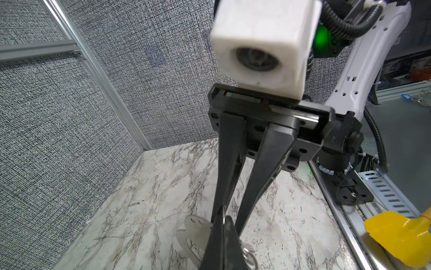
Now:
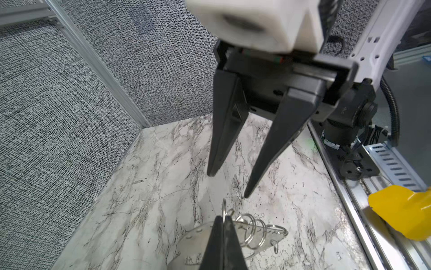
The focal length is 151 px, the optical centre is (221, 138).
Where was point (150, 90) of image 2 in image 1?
[155, 115]
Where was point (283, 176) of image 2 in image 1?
[281, 200]
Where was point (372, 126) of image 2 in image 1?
[363, 154]
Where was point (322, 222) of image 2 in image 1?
[321, 249]
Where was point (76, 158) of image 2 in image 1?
[75, 177]
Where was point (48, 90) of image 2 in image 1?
[61, 111]
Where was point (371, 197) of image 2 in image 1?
[367, 223]
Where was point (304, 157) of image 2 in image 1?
[301, 182]
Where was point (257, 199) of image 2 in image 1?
[256, 224]
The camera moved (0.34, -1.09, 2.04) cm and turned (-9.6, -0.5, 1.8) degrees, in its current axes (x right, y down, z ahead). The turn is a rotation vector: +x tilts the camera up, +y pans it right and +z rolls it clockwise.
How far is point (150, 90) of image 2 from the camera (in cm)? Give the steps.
Same point in image 1: (155, 115)
Lens distortion: small
Without the rotation = (155, 115) rotated by (9.6, 0.5, -1.8) degrees = (153, 91)
Shift in x = 153 - 150 = 3 px, too small to triangulate
Depth by eye: about 68.3 cm
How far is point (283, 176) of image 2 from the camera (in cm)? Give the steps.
Same point in image 1: (281, 200)
Lens distortion: small, but non-square pixels can throw off triangulation
Depth by eye: about 36.3 cm
